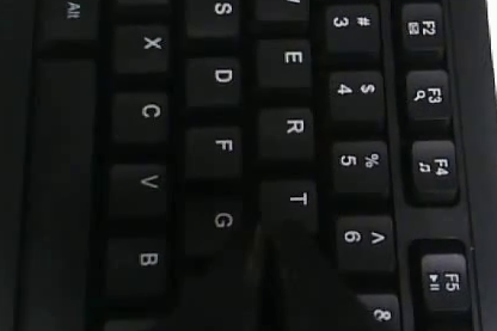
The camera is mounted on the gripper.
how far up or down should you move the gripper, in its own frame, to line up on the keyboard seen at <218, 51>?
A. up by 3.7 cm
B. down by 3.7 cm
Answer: A. up by 3.7 cm
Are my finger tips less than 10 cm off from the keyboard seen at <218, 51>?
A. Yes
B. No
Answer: A. Yes
